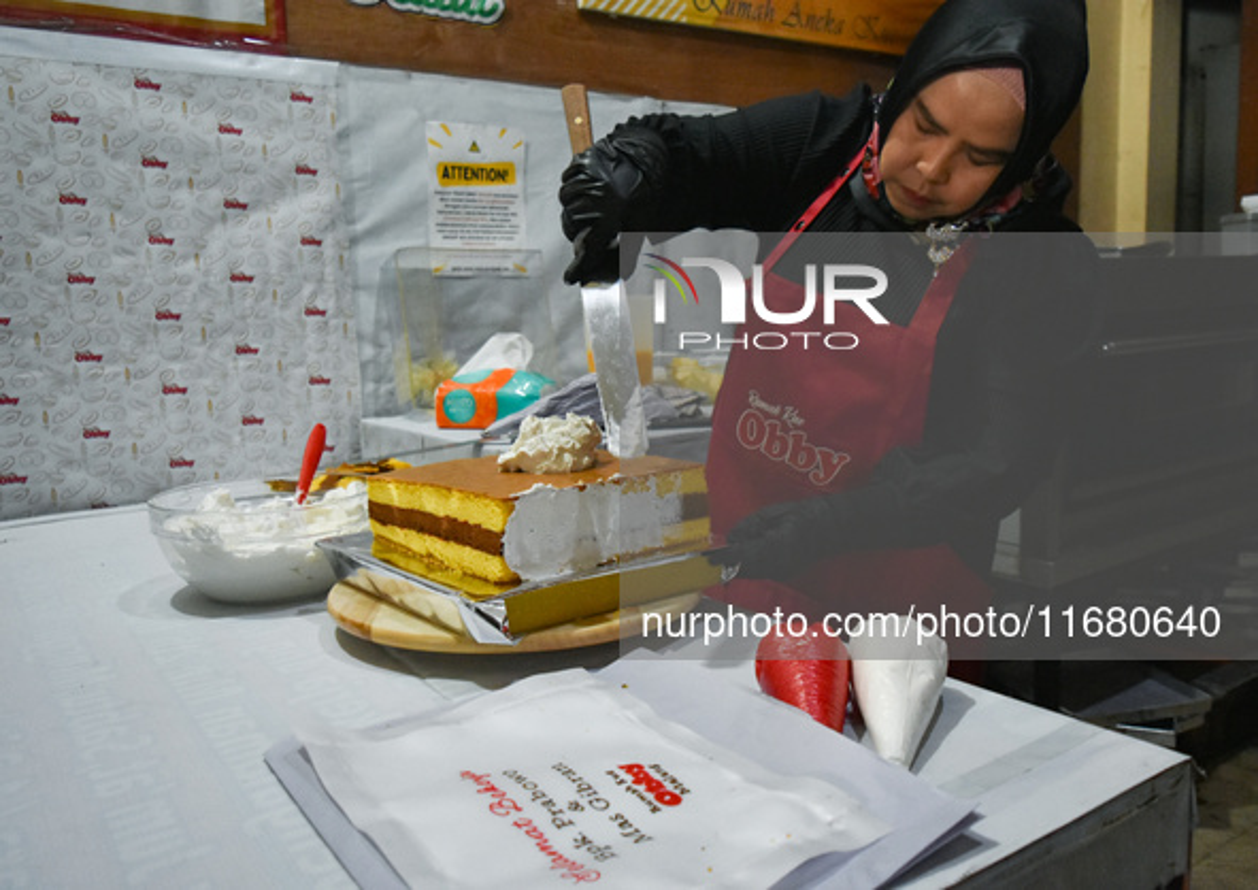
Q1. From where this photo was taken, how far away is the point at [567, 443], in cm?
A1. 113.0 cm

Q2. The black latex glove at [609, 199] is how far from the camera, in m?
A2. 1.299 m

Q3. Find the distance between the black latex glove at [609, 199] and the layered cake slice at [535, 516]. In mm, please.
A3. 397 mm

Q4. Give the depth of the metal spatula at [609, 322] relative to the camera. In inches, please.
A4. 47.8 in

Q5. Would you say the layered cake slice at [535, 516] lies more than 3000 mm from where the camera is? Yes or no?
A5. no

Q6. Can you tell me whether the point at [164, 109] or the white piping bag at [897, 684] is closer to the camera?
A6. the white piping bag at [897, 684]

